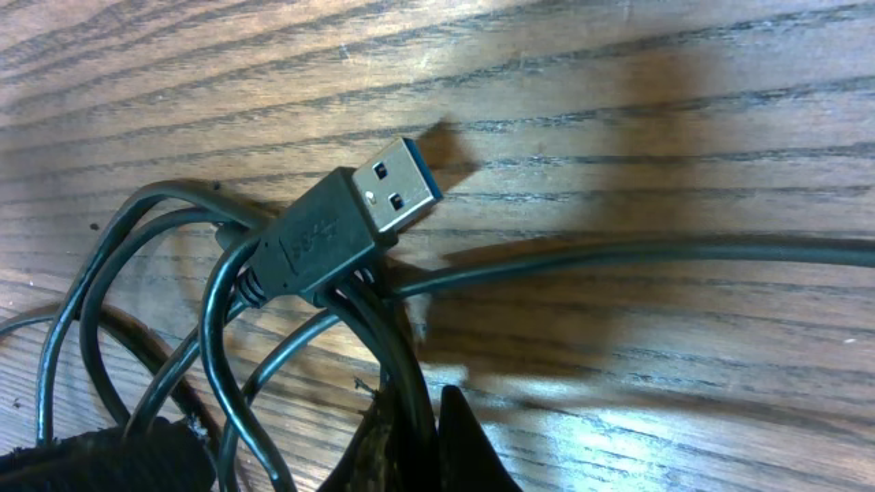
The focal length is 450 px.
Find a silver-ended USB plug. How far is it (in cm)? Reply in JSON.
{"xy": [393, 179], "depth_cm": 7.7}
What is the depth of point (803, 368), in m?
0.080
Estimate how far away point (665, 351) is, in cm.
8.7
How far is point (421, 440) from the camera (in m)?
0.077
